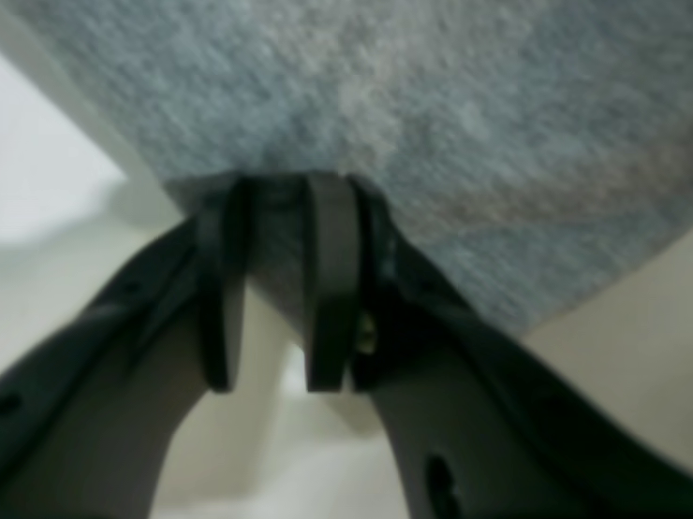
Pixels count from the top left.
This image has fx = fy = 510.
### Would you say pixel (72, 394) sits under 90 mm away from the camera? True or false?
true

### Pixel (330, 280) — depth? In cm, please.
7.7 cm

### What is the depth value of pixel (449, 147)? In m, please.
0.113 m

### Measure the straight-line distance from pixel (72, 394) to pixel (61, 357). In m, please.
0.006 m

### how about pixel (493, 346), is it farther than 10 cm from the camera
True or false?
false

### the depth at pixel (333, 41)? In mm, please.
101 mm

